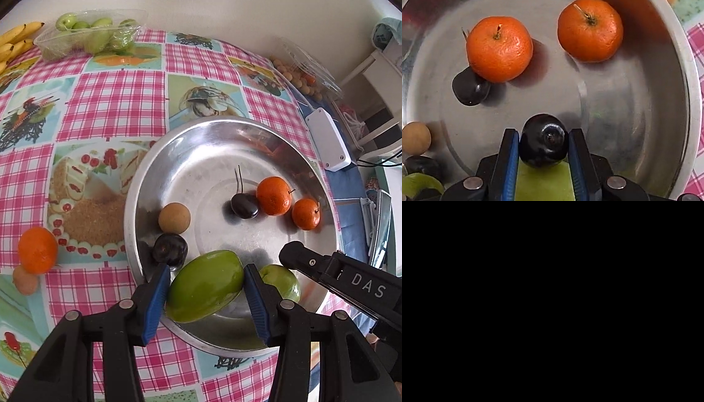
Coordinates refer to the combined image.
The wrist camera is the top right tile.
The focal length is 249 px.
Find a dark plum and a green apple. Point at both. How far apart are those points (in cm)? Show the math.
Dark plum: at (544, 146), depth ≈ 11.7 cm
Green apple: at (548, 193), depth ≈ 11.7 cm
Offset in the image plane ≈ 2.7 cm
Depth offset = 11.7 - 11.7 = 0.0 cm
Total distance = √(offset in the image plane² + depth offset²) = √(2.7² + 0.0²) = 2.7 cm
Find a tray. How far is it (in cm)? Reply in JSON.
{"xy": [664, 21], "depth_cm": 11.2}
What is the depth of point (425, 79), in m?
0.196
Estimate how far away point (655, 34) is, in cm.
12.2
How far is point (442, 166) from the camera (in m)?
0.180
